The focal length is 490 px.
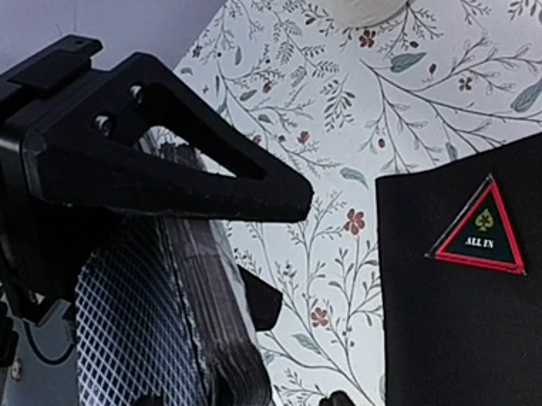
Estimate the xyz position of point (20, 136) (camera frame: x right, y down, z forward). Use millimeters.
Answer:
(-66, -17, 115)

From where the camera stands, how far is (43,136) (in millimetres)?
114

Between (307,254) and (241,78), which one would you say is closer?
(307,254)

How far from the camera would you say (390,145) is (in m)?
0.36

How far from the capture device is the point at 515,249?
0.909 feet

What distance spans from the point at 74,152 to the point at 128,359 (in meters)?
0.06

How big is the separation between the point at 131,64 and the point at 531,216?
0.25 meters

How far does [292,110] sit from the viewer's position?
17.37 inches

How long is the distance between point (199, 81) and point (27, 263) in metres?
0.44

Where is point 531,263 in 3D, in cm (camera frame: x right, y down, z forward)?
(16.0, 3.9, 26.9)

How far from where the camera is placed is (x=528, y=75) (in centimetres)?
29.9

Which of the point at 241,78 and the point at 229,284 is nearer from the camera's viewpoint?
the point at 229,284

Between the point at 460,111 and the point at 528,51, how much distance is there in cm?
6.8

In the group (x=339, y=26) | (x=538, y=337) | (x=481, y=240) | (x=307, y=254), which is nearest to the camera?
(x=538, y=337)

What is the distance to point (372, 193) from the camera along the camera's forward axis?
362 millimetres

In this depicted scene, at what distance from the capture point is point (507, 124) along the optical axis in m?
0.30

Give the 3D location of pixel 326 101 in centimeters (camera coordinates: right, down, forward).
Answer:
(4.9, -8.8, 41.7)

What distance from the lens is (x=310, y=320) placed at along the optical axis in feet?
1.20

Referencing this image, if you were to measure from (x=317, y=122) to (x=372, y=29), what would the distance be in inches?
3.84

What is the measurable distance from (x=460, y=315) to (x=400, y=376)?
0.06 m

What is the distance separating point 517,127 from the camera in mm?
297

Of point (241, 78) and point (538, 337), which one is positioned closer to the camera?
point (538, 337)

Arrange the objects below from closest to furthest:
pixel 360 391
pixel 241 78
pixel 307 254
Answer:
1. pixel 360 391
2. pixel 307 254
3. pixel 241 78
